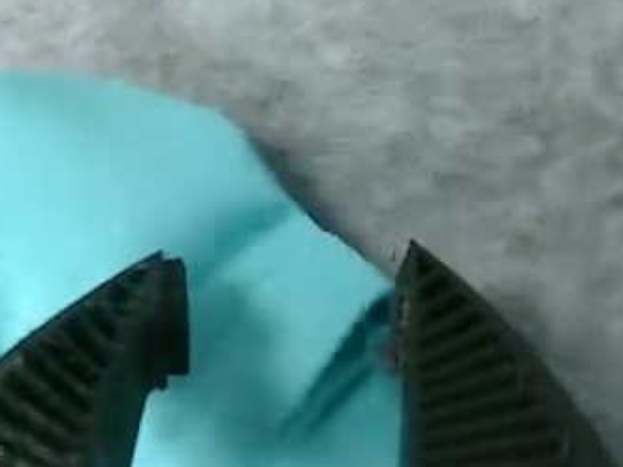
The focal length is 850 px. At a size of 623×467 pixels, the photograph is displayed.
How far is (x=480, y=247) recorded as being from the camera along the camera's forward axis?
139mm

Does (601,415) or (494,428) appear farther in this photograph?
(601,415)

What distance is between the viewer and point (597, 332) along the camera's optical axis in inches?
5.38

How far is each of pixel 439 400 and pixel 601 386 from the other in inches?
1.69

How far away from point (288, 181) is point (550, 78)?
0.04 meters

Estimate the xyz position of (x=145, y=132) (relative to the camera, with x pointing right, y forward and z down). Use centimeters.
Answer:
(-2.8, 14.4, -1.7)

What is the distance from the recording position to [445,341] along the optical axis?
114 mm

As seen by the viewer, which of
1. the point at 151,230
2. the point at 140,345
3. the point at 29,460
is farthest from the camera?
the point at 151,230

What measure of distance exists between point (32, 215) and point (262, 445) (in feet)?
0.18

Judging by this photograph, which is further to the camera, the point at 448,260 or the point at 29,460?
the point at 448,260

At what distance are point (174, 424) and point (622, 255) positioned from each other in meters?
0.07

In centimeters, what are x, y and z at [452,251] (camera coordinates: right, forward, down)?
(2.2, 14.0, 0.3)

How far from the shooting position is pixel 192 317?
0.14 meters

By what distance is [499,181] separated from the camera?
139 mm

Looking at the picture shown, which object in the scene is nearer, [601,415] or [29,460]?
[29,460]

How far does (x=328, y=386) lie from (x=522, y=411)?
42mm

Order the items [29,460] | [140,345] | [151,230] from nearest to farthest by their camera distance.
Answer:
[29,460]
[140,345]
[151,230]

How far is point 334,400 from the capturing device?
139mm

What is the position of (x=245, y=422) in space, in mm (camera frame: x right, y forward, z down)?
(-11, 140, 31)

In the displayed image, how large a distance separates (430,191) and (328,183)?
0.054 ft

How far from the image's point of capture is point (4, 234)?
5.71 inches

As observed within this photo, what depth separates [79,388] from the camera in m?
0.10

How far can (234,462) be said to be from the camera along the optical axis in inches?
5.53
